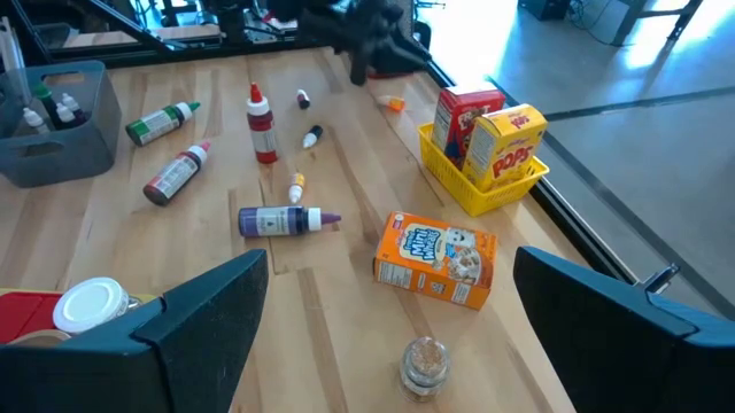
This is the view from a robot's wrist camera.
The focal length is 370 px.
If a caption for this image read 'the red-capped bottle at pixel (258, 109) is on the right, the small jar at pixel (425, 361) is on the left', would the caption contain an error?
yes
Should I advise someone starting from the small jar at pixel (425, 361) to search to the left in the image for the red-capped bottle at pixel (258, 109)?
yes
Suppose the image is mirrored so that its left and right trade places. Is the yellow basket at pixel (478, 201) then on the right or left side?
left
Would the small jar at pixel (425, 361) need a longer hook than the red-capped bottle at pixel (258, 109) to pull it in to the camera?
no
